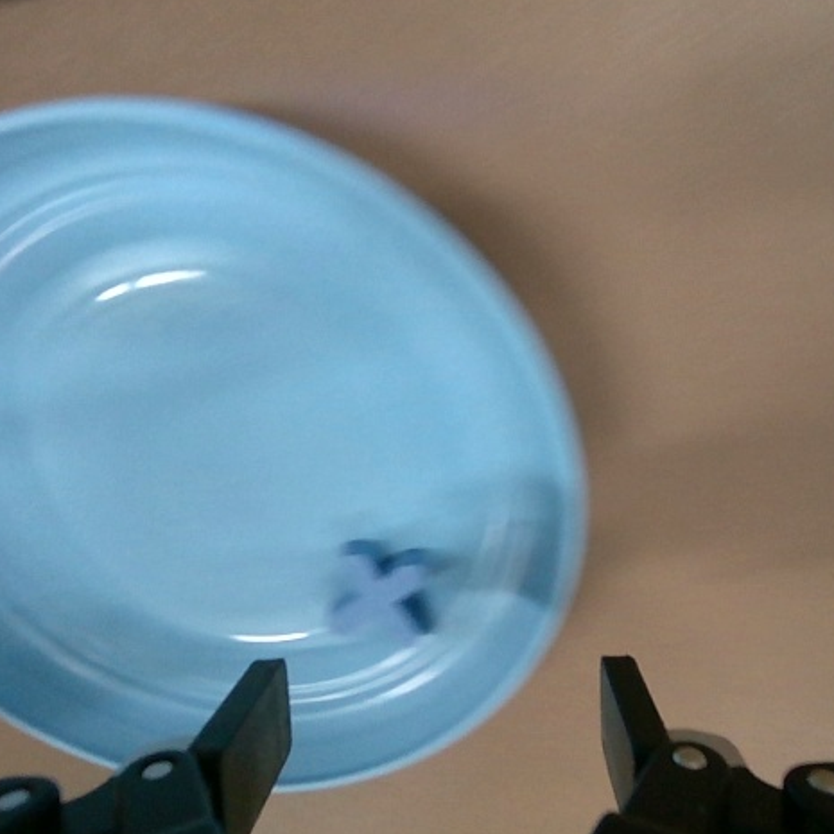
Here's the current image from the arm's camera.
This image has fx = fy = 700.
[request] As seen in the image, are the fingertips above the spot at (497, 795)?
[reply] Yes.
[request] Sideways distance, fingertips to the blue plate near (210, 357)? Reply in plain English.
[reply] For the fingers to line up with the blue plate near (210, 357), the hand should shift 0.062 meters to the left.
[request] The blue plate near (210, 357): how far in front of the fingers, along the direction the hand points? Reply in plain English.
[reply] Only counting the approach direction, the blue plate near (210, 357) is forward of the fingertip plane by 0.025 meters.
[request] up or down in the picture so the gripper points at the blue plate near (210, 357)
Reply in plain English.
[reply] Judging by the wrist camera, the tool tip reaches alignment with the blue plate near (210, 357) by moving up.
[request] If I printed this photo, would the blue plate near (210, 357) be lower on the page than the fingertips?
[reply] No.
